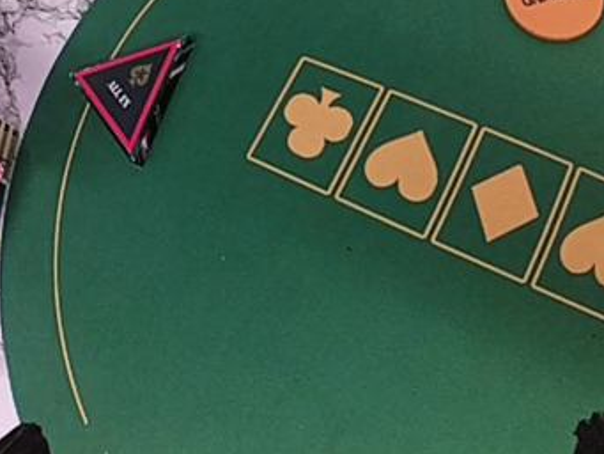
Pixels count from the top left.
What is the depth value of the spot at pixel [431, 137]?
25.8 cm
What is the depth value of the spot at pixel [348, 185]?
26.2 cm
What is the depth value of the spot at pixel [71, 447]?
26.2 cm
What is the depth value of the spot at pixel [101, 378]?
26.7 cm
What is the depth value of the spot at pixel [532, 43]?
25.7 cm
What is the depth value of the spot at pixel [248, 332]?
25.7 cm
